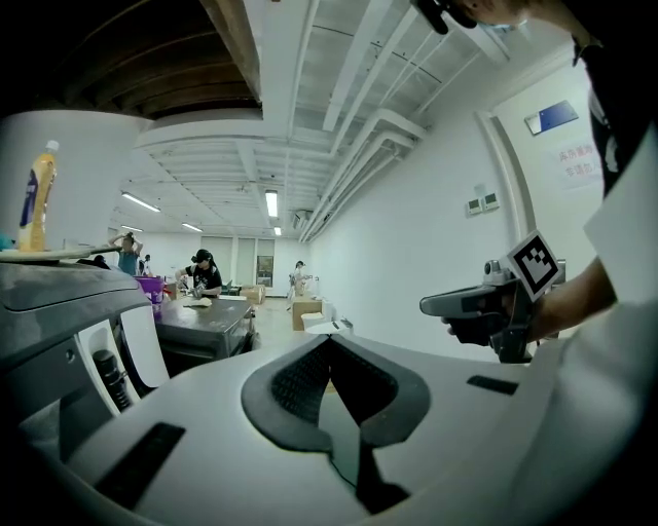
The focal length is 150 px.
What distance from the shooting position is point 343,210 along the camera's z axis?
2894 mm

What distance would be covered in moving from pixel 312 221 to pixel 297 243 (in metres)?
1.61

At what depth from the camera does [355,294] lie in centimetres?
229.2

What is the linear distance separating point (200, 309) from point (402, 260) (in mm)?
1592

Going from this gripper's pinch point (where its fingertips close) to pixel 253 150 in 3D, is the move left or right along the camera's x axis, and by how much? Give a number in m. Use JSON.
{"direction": "left", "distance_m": 0.997}

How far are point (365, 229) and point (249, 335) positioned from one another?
1.84 m

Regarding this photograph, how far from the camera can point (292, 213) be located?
13.268 ft

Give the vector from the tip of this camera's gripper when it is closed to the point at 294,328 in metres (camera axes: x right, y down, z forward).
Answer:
(-0.736, 1.406, 3.081)

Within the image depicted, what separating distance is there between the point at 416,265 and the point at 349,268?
1.40m

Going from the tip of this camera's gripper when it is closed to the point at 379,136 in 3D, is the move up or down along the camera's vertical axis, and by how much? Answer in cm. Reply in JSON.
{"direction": "up", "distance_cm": 117.1}

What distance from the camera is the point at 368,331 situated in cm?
186.2

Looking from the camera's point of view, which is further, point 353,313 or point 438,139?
point 353,313

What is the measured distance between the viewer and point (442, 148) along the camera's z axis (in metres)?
0.86

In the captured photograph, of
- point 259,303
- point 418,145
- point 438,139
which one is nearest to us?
point 438,139

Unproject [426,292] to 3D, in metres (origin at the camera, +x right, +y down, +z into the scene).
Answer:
(0.775, 0.244, 1.096)

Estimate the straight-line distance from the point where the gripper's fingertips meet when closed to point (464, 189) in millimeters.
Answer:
1214

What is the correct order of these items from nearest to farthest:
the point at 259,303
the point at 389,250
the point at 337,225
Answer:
the point at 389,250 < the point at 337,225 < the point at 259,303

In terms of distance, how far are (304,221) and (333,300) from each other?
2172 mm

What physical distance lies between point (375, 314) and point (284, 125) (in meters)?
2.20

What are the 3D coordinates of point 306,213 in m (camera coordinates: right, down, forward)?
(-0.550, -1.267, 3.928)

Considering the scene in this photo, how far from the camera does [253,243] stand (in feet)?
16.06

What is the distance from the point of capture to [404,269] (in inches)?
53.60

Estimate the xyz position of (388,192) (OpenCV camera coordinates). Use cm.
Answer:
(68.2, -78.5, 161.3)

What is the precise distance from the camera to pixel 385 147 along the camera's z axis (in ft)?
4.09

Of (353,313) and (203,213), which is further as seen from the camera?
(203,213)

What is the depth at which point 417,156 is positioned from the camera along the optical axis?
1131mm

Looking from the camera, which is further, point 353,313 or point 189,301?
point 353,313
